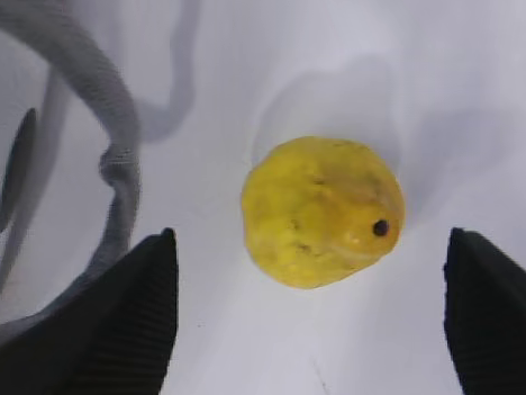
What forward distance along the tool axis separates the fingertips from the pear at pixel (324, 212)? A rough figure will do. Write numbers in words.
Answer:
ten centimetres
